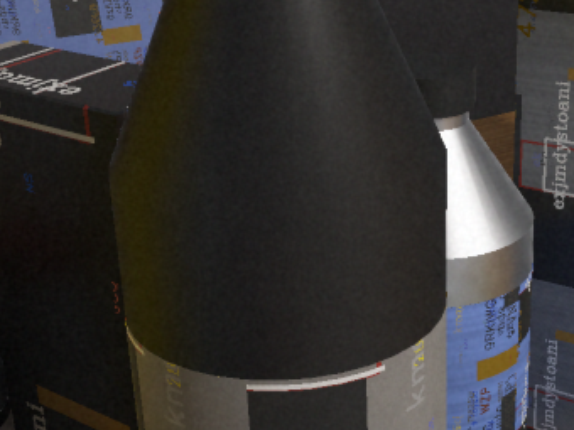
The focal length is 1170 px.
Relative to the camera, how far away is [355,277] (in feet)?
0.778

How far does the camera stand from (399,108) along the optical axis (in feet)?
0.790

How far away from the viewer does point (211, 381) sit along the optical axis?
247 millimetres

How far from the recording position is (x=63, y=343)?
383mm

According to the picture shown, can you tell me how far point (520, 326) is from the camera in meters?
0.388

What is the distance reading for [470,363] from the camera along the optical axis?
378 millimetres

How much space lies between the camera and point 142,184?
0.790ft

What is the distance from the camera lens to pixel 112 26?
65.9cm

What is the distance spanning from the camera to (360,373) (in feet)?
0.808
